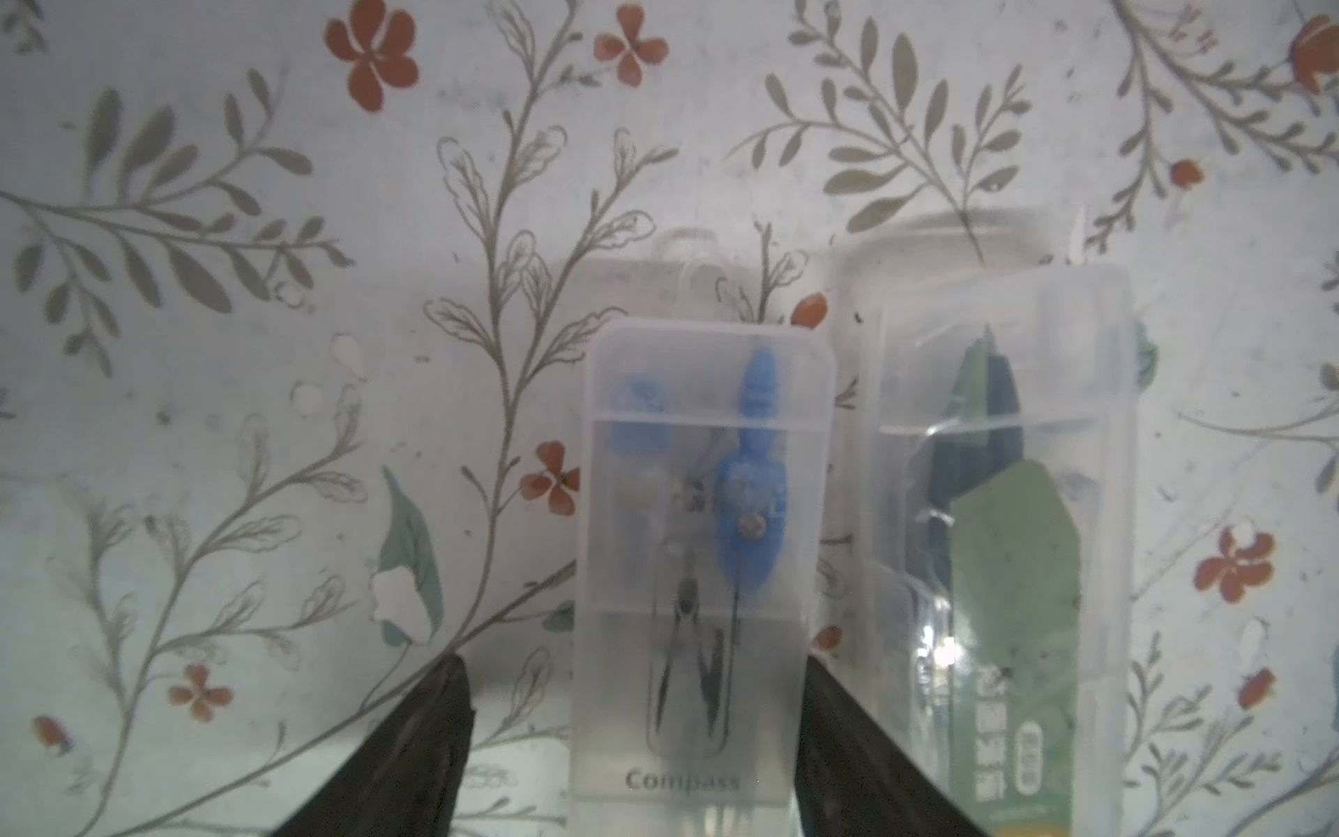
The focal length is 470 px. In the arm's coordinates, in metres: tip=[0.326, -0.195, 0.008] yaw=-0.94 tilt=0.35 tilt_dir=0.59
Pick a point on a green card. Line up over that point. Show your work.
Green card: at (1020, 754)
Going straight down, the gripper lands at: (638, 672)
Offset right in the picture ≈ 0.070 m
Offset up in the picture ≈ -0.007 m
Picture right, in the arm's axes = (cos(yaw), sin(yaw)) = (cos(-0.94), sin(-0.94)) = (0.590, -0.808)
Picture up, in the arm's axes = (-sin(yaw), cos(yaw)) = (0.808, 0.590)
Move = offset right × picture right + offset up × picture up = 0.070 × (0.590, -0.808) + (-0.007) × (0.808, 0.590) = (0.036, -0.061) m
Goal = tip + move = (0.326, -0.195) + (0.036, -0.061) = (0.362, -0.256) m
Length of the move = √(0.036² + (-0.061)²) = 0.071 m
Lined up before moving (within 0.02 m)? 0.071 ≥ 0.02, so no
